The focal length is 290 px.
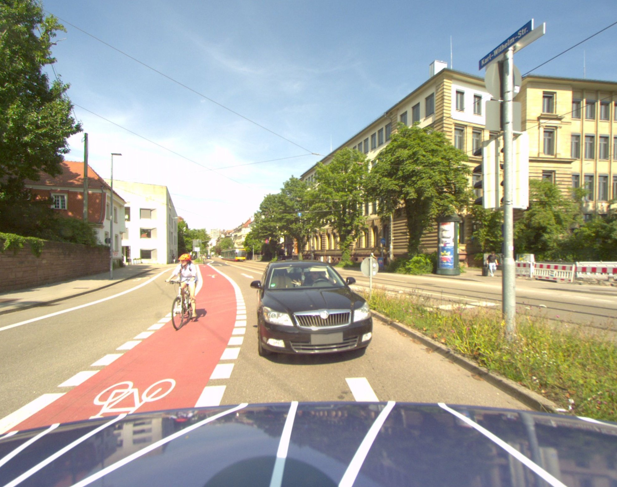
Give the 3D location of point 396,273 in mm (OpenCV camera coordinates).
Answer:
(7576, 2697, 25114)

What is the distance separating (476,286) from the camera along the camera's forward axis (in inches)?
614

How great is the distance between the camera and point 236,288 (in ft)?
47.5

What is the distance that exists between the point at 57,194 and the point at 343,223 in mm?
29281

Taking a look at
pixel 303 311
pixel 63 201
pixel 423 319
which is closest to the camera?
pixel 303 311

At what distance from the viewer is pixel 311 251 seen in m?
61.7

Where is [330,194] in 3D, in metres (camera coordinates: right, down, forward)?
(2.51, -5.61, 33.75)

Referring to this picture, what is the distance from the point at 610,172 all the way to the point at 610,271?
2704cm

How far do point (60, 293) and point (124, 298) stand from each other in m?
3.67

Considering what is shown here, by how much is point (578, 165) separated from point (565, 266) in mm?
20821

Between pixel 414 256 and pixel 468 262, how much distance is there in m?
8.78

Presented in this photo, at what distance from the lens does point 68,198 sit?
25596mm

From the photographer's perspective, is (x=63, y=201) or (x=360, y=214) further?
(x=360, y=214)

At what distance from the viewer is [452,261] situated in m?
21.6

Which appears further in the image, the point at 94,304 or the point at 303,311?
the point at 94,304

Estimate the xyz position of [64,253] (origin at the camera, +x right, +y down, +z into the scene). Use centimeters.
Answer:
(-1507, 65, 1694)

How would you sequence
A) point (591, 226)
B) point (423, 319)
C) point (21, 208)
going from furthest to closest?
point (591, 226) > point (21, 208) > point (423, 319)

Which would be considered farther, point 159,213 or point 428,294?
point 159,213

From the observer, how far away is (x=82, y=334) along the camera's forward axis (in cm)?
615

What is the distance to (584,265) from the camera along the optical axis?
60.5ft

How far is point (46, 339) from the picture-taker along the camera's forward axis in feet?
18.9

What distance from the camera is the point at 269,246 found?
75987 mm

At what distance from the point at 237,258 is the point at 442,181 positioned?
5190 cm
